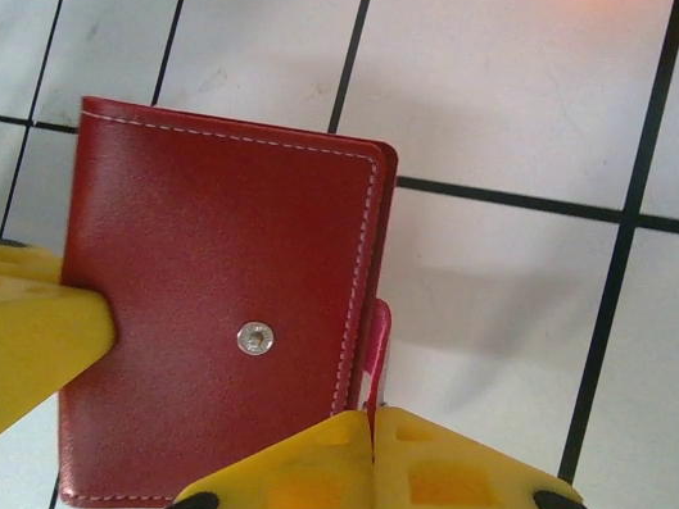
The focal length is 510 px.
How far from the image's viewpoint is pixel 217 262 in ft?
0.401

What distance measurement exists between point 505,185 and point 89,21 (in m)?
0.238

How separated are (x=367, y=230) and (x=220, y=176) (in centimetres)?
3.6

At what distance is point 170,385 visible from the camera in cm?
13.0

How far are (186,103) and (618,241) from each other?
7.01 inches

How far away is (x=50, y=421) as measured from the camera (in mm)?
242

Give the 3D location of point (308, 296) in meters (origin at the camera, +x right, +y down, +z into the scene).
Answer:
(-0.007, 0.010, 0.124)

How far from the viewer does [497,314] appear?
144 millimetres

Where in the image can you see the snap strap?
[378,345]

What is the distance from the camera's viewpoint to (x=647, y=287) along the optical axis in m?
0.126

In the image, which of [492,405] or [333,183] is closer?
[333,183]

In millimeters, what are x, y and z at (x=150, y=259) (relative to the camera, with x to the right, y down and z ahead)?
(-45, 1, 122)

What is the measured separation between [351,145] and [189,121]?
37 millimetres

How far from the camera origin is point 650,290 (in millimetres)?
125

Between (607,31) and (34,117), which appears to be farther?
(34,117)

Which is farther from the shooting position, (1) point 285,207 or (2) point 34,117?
(2) point 34,117

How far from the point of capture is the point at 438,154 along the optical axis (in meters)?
0.159

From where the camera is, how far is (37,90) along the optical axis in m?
0.284
